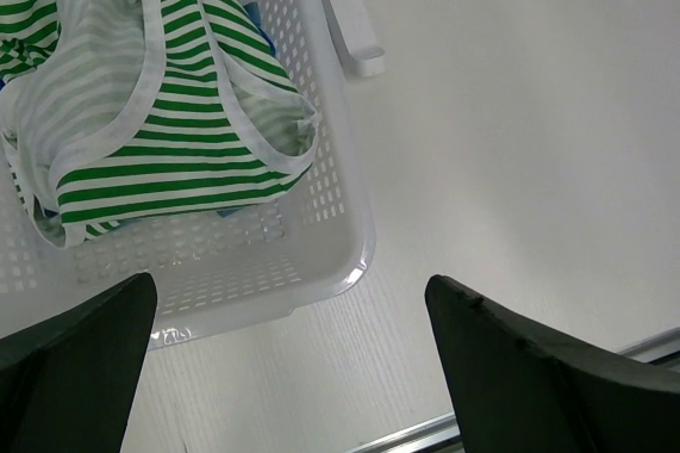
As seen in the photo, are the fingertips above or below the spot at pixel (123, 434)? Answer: above
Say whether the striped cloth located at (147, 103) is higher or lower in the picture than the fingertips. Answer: higher
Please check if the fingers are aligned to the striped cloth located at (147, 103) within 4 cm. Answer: no
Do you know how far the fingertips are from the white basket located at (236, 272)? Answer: 8 in
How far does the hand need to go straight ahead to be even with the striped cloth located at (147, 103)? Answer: 5 in
